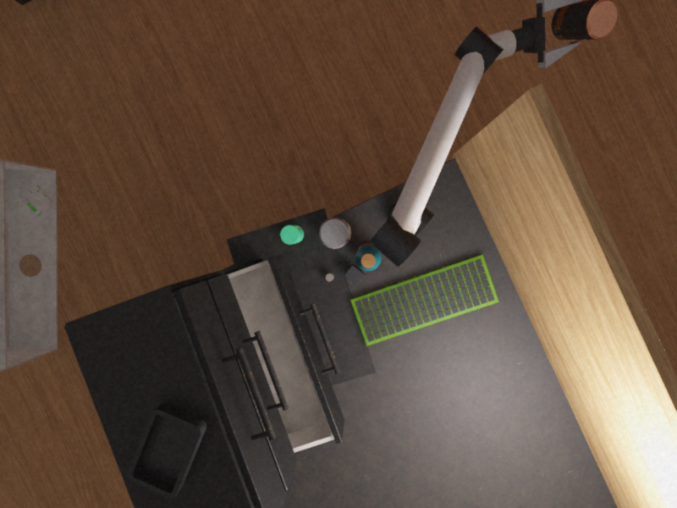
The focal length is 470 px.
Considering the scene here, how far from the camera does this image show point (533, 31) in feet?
3.088

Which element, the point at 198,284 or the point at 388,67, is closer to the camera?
the point at 198,284

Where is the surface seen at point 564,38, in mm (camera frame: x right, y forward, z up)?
(495, 1017, 470)

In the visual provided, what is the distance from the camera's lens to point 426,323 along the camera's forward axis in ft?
3.934

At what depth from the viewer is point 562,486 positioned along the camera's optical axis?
1215 millimetres

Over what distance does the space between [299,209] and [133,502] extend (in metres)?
1.502

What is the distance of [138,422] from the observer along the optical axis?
0.658 metres

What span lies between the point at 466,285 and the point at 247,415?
67.9cm

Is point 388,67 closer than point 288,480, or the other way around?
point 288,480

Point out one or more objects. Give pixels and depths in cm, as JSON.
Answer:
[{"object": "keyboard", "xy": [424, 300], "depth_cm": 119.4}, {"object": "block", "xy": [355, 274], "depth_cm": 118.1}, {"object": "cylinder", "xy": [291, 234], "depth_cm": 113.5}, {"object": "can", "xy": [335, 233], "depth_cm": 110.4}]

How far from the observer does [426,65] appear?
1991 mm

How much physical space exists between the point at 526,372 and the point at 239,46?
68.16 inches

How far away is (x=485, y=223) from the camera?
119.0 cm

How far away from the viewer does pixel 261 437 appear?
27.89 inches

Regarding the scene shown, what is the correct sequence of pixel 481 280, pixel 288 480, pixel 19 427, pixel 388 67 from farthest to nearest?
pixel 19 427
pixel 388 67
pixel 481 280
pixel 288 480

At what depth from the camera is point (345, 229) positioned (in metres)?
1.102

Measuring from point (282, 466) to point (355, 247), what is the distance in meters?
0.581

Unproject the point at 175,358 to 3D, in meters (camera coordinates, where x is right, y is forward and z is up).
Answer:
(-0.228, 0.650, -0.146)
